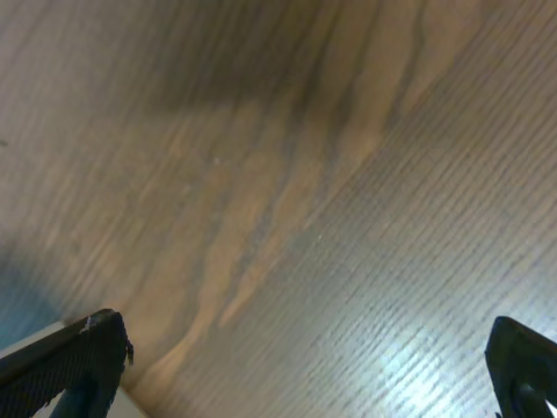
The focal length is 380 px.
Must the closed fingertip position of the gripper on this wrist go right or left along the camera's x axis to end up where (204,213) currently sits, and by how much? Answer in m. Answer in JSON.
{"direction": "left", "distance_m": 0.046}

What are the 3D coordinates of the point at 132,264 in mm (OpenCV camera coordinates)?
(-86, 33, 229)

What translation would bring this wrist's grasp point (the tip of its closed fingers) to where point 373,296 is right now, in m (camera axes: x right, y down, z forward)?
(0.044, 0.011, 0.099)

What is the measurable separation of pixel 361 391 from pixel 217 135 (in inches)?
6.27

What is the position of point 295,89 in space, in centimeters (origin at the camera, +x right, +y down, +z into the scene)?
(0.9, -6.0, 19.0)

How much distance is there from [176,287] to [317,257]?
86 mm

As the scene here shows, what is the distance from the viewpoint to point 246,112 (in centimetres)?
19.9

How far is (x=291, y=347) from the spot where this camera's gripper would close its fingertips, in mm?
122

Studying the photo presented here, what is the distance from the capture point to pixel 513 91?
164 millimetres

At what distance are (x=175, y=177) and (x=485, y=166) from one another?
16.1 cm

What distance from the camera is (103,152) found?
225mm

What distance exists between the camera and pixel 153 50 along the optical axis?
0.208 meters

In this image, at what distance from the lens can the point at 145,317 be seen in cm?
23.2

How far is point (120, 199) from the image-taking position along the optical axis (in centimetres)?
22.6

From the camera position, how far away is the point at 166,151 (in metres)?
0.214

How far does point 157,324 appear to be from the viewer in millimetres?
230

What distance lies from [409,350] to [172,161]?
0.163 metres

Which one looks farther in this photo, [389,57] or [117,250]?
[117,250]

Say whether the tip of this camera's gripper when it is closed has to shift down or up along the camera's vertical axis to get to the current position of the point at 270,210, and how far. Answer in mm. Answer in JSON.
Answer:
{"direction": "up", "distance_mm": 34}

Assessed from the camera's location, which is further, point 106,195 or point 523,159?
point 106,195

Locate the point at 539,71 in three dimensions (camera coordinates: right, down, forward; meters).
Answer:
(0.117, -0.062, 0.161)

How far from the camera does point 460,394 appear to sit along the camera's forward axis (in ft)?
0.617

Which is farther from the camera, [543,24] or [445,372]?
[445,372]

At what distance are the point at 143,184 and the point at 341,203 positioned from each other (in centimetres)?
11.4

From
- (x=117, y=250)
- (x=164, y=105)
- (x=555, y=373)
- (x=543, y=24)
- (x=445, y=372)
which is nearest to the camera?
(x=555, y=373)

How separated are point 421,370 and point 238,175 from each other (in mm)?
141

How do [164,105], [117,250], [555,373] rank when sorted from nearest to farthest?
[555,373], [164,105], [117,250]
